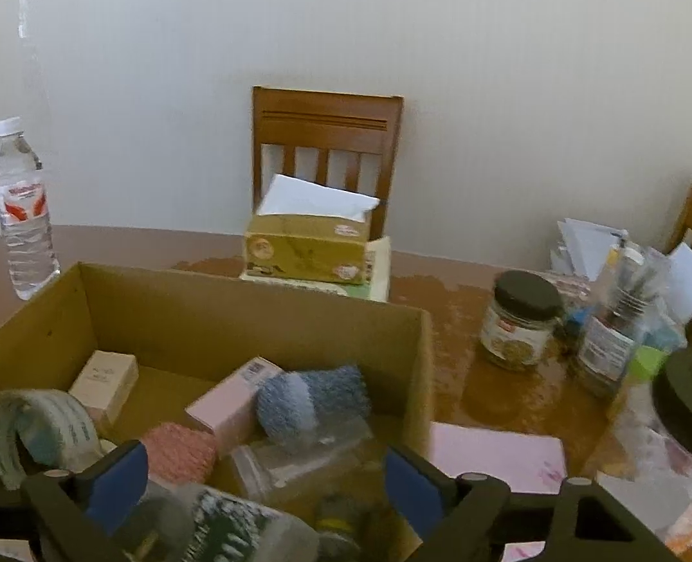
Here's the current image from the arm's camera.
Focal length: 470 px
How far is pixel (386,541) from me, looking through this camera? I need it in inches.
~10.1 in
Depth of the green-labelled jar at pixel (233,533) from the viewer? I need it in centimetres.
~20.7 cm
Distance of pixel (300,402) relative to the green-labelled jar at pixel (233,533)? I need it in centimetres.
~12.4 cm
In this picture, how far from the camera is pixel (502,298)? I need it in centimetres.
~44.5 cm
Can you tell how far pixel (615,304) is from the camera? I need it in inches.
~16.2 in
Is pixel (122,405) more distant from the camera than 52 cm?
no
